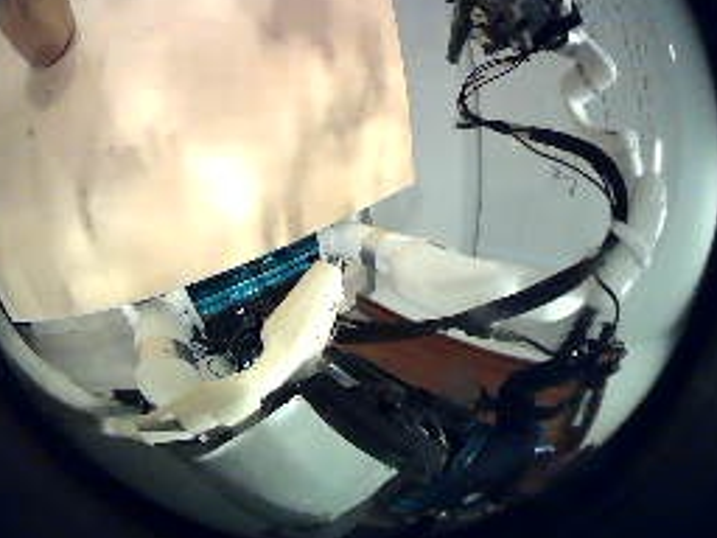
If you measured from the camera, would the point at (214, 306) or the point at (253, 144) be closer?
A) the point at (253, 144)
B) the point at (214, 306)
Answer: A)
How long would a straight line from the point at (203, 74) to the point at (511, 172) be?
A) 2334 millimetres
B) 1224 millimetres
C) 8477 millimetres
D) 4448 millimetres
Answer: B)
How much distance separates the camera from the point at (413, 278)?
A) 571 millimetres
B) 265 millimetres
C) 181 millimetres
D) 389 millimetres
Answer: D)
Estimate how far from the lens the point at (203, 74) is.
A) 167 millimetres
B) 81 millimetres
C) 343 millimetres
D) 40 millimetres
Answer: A)
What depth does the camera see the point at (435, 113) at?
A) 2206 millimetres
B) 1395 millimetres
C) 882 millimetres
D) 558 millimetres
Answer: C)
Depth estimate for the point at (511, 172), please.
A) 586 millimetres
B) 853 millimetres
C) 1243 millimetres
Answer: B)
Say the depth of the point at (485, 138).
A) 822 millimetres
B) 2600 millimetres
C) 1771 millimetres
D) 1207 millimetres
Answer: A)
